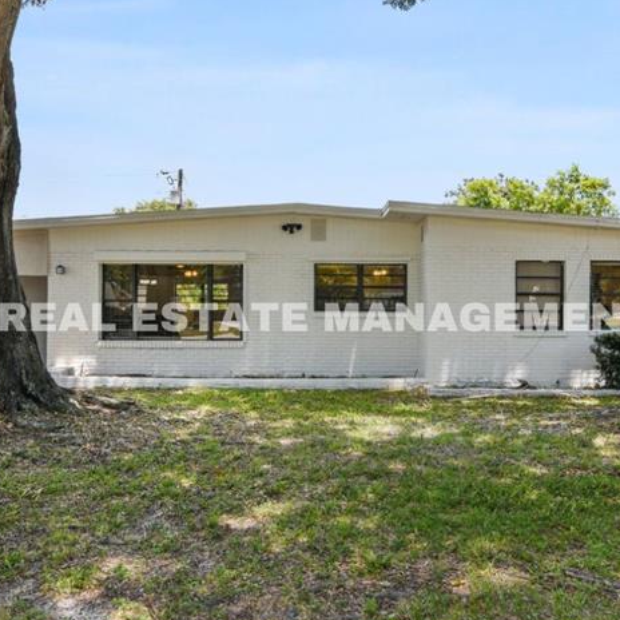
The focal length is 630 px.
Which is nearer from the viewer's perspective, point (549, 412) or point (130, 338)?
point (549, 412)

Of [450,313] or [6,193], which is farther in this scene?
[450,313]

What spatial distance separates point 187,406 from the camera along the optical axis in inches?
343

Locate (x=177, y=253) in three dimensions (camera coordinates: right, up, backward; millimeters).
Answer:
(-2519, 1069, -11536)

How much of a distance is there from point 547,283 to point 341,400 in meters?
4.77

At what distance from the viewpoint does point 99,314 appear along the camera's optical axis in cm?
1144

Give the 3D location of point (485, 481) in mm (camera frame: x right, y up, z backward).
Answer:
(1348, -1338, -5117)

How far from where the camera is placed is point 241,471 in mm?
5394

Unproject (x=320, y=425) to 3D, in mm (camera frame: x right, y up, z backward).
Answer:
(94, -1366, -7513)

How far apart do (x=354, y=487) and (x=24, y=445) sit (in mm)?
3400

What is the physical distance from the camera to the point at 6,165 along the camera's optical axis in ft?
23.5

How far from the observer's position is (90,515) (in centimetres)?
420

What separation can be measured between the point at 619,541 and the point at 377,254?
8418mm

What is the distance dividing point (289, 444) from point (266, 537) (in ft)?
8.61

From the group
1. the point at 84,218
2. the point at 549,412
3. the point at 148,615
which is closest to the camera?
the point at 148,615

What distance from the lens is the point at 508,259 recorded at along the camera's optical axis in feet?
38.5

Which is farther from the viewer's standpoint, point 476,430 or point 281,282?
point 281,282

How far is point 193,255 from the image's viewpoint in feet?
37.9

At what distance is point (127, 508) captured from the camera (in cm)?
437

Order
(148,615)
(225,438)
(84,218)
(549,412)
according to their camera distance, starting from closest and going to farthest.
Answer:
(148,615) → (225,438) → (549,412) → (84,218)

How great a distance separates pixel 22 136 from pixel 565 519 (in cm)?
732

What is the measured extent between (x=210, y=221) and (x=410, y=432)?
6.15m

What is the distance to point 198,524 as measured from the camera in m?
4.07
